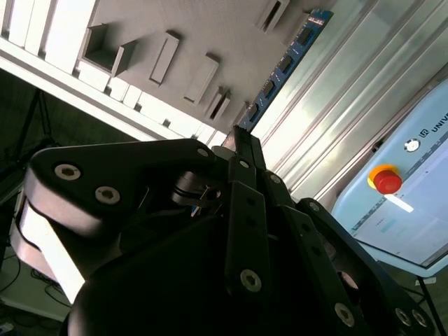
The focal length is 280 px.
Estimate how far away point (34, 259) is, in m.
0.084
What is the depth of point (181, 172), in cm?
10.5
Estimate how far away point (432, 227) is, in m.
0.392
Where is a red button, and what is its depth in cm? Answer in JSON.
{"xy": [388, 182], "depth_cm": 32.5}
